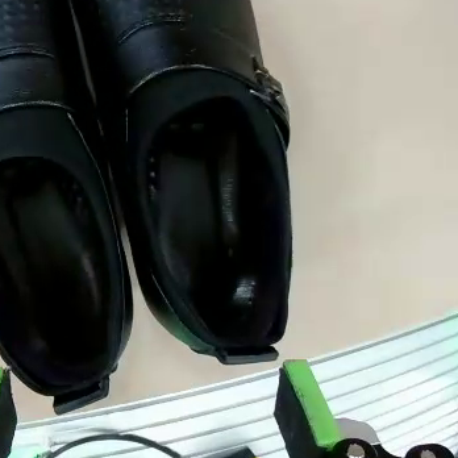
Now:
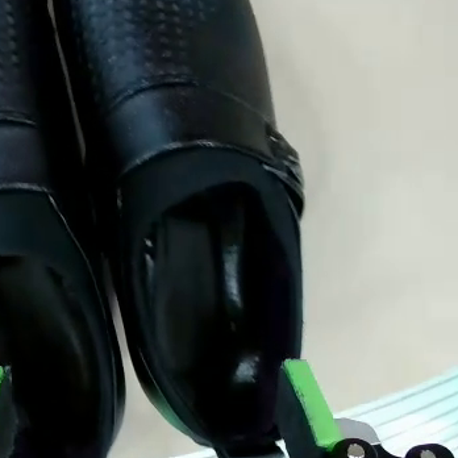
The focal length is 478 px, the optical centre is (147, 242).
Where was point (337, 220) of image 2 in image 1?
[325, 162]
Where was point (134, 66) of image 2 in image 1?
[139, 10]
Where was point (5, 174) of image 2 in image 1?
[30, 93]
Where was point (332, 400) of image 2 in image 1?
[328, 338]
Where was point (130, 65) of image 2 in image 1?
[136, 9]
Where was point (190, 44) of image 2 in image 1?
out of view
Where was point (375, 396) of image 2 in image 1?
[370, 337]
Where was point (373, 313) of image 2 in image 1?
[363, 253]
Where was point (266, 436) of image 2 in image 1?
[263, 339]
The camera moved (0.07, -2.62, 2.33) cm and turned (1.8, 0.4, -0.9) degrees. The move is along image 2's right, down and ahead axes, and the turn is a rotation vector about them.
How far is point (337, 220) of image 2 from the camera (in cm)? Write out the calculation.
Match in image 1: (325, 162)
Lens distortion: too large to triangulate
Estimated depth: about 25.2 cm
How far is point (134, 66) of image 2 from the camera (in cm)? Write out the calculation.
Match in image 1: (139, 10)
Lens distortion: too large to triangulate
Estimated depth: about 14.6 cm
